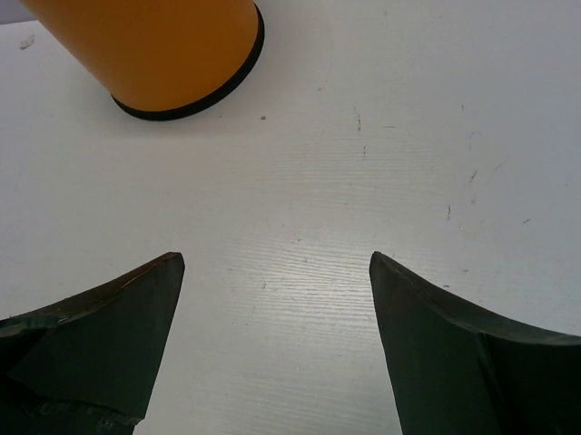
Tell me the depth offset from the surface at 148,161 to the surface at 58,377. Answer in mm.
-359 millimeters
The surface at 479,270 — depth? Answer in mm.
303 millimeters
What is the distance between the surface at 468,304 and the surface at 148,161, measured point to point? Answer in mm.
414 millimeters
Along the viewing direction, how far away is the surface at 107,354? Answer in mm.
90 millimeters
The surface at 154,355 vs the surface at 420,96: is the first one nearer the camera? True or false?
true
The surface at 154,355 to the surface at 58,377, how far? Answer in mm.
52 millimeters
